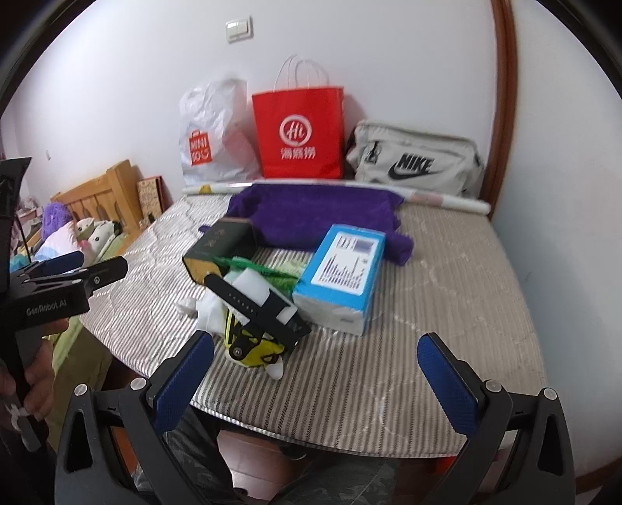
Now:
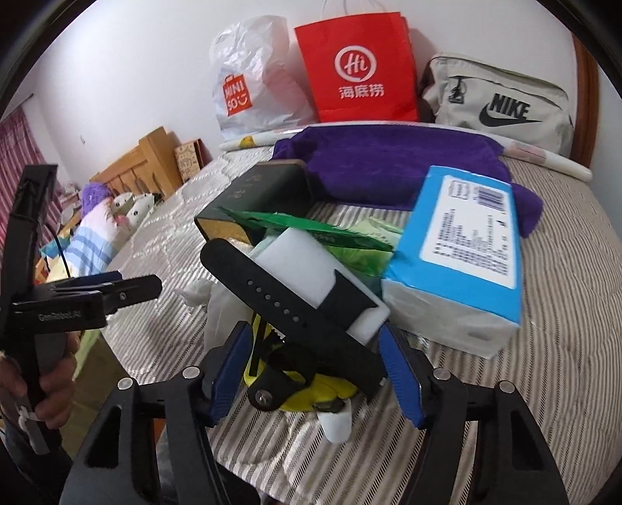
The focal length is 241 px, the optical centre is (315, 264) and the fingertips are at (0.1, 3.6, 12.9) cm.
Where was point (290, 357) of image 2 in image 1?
[250, 330]
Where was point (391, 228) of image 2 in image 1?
[303, 265]
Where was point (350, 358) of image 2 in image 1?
[279, 331]
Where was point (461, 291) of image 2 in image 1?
[332, 298]
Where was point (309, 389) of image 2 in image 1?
[260, 347]
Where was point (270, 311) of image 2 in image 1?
[240, 307]
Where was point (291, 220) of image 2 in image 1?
[246, 263]
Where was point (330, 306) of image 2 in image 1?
[267, 305]
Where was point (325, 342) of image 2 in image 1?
[266, 322]
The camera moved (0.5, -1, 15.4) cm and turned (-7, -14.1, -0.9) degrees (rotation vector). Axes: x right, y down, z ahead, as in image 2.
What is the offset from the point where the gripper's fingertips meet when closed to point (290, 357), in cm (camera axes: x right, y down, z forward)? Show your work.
Same point in image 1: (250, 330)
Lens distortion: small
With the camera's turn undone = (250, 330) rotated by (7, 14.1, 0.9) degrees = (311, 297)
Parallax in y = 297 - 357 = -60 px
Pixels from centre = 297 - 264 = 33 px
Depth = (focal length * move down - pixels from centre * move ahead) / parallax = (241 * (-1) - 33 * 15.4) / (-60) = (-241 - 508.2) / (-60) = -749.2 / (-60) = 12.5 cm
Right of the camera: about -1.4 cm
Down from the camera: about 5.1 cm
From the fingertips = (right, down, depth) - fingertips = (-1.4, 5.1, 12.5) - (0.1, 3.6, 12.9) = (-1.5, 1.5, -0.4) cm
Would closing now pinch that exact spot? maybe
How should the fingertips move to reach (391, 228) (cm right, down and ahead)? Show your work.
Same point in image 1: (303, 265)
Lens distortion: too large to triangulate
Depth: about 20.2 cm
Right of the camera: about 6.6 cm
Down from the camera: about -3.1 cm
From the fingertips = (right, down, depth) - fingertips = (6.6, -3.1, 20.2) - (0.1, 3.6, 12.9) = (6.5, -6.7, 7.3) cm
Would closing now pinch that exact spot? no
